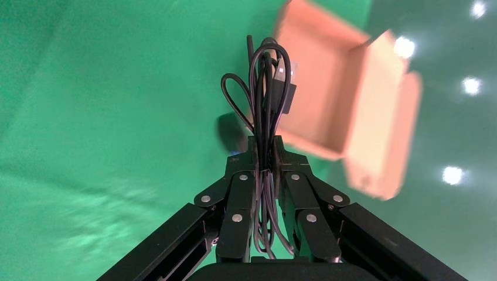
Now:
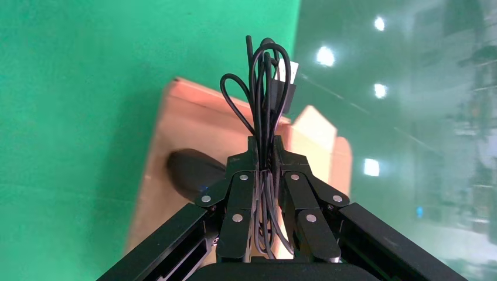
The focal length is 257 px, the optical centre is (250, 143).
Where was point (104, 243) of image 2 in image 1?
[236, 103]
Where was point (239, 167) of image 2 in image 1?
on the gripper
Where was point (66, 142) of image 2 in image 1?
[221, 36]
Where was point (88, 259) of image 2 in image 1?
[228, 110]
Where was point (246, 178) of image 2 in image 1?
on the gripper
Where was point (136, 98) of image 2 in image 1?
[260, 16]
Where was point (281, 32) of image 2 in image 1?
out of view
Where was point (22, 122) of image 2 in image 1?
[202, 20]
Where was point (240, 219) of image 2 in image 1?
on the gripper
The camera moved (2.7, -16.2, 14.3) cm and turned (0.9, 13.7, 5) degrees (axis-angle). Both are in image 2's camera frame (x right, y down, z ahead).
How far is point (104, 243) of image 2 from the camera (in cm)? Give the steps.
Same point in image 1: (236, 103)
Lens distortion: small
Without the rotation = (236, 103) rotated by (-0.9, -13.7, -5) degrees = (169, 110)
Parallax in y = 110 - 243 = -133 px
Pixels from centre = 110 - 143 = -33 px
Depth = (focal length * move down - pixels from centre * move ahead) / parallax = (257 * (-16.2) - (-33) * 14.3) / (-133) = (-4163.4 - (-471.9)) / (-133) = -3691.5 / (-133) = 27.8 cm
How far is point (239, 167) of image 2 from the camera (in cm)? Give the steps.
Same point in image 1: it moves with the camera, so can't triangulate
Estimated depth: about 12.2 cm
